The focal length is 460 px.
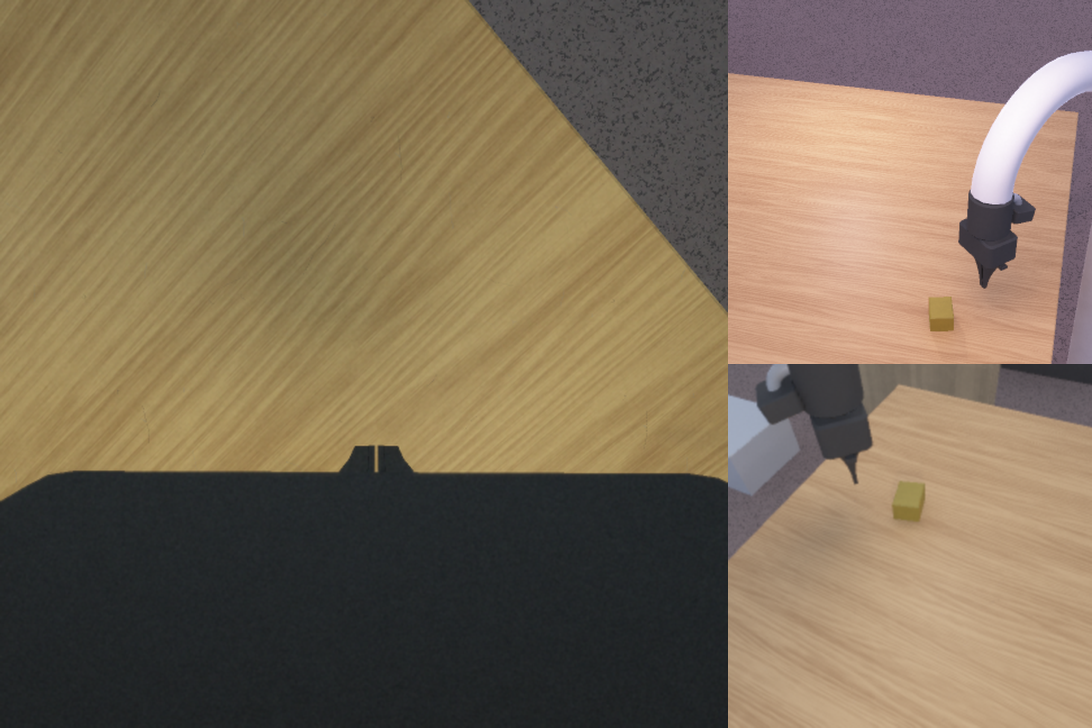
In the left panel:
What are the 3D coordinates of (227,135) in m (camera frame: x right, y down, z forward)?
(-0.051, -0.087, 0.173)

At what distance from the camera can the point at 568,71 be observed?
90.6 cm

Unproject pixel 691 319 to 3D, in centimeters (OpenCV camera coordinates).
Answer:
(13.3, -1.8, 18.5)

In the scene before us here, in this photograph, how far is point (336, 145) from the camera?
6.83 inches

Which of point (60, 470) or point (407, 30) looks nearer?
point (407, 30)

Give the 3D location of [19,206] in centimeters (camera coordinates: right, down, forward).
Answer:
(-13.5, -6.2, 18.0)

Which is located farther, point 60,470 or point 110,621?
point 60,470

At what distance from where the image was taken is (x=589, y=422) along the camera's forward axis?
0.195 meters

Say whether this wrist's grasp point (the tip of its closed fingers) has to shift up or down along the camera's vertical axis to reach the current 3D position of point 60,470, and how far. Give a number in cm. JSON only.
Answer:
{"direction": "down", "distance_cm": 2.1}

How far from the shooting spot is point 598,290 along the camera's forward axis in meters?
0.183

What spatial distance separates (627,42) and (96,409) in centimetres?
114.1

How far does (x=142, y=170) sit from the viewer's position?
176 millimetres

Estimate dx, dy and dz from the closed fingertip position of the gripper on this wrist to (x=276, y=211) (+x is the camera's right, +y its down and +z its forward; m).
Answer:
(-0.038, -0.086, 0.045)

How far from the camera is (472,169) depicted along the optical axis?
17.4 cm

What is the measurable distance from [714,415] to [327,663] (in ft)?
0.740

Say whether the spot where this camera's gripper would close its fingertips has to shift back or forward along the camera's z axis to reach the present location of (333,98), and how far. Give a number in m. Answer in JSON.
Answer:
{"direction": "forward", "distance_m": 0.036}

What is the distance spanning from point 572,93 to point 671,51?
199 mm

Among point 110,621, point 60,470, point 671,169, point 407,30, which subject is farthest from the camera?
point 671,169

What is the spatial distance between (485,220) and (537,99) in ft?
0.151

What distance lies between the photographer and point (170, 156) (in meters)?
0.175

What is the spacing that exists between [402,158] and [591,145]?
956mm

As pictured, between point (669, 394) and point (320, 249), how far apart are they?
157 millimetres

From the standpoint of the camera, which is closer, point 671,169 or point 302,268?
point 302,268

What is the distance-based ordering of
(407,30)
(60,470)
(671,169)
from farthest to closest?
(671,169)
(60,470)
(407,30)

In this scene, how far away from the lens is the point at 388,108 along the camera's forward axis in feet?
0.559

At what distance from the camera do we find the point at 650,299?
0.602ft

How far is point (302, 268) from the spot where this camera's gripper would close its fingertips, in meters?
0.086
